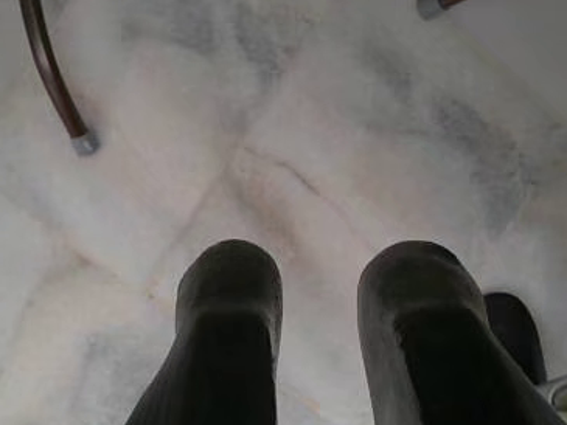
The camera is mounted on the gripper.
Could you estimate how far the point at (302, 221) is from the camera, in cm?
62.9 centimeters
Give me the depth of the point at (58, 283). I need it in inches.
26.3 inches
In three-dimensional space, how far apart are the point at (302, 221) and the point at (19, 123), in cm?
32.7 centimeters
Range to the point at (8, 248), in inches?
26.9 inches
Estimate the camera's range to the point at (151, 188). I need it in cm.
65.6 centimeters
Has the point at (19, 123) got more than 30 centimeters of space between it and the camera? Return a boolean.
true
